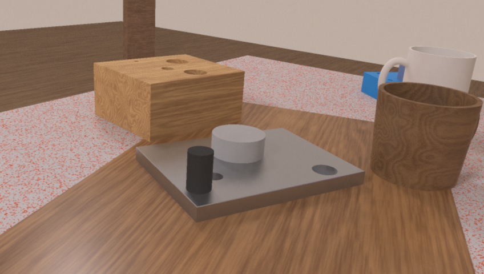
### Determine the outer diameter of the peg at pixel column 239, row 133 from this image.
5 cm

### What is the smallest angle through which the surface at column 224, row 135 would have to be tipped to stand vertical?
90°

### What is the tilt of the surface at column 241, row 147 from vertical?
0°

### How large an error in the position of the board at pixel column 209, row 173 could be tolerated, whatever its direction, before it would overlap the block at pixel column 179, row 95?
4 cm

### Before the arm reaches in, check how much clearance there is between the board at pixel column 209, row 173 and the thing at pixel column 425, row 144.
3 cm

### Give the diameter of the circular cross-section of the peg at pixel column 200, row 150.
2 cm

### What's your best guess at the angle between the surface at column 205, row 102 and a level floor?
90°

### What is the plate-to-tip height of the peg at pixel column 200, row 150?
3 cm

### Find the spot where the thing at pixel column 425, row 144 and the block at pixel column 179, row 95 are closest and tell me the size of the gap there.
18 cm

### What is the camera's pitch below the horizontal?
20°

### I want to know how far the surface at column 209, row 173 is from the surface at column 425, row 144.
21 cm

